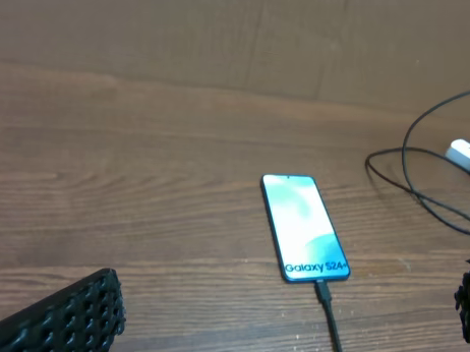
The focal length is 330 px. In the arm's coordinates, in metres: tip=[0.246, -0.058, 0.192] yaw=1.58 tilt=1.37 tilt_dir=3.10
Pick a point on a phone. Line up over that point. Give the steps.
Phone: at (308, 248)
Spot straight below the gripper: below the image
Offset right in the image ≈ 0.083 m
Offset up in the image ≈ 0.179 m
Image right, in the arm's axes = (cos(yaw), sin(yaw)) = (cos(1.58), sin(1.58)) = (-0.009, 1.000)
Image up, in the arm's axes = (-sin(yaw), cos(yaw)) = (-1.000, -0.009)
Move = offset right * image right + offset up * image up = 0.083 * (-0.009, 1.000) + 0.179 * (-1.000, -0.009) = (-0.180, 0.081) m
New position = tip + move = (0.246, -0.058) + (-0.180, 0.081) = (0.066, 0.023) m
Length of the move = sqrt((-0.180)^2 + 0.081^2) = 0.197 m
Already lined up (within 0.02 m)? 0.197 >= 0.02, so no
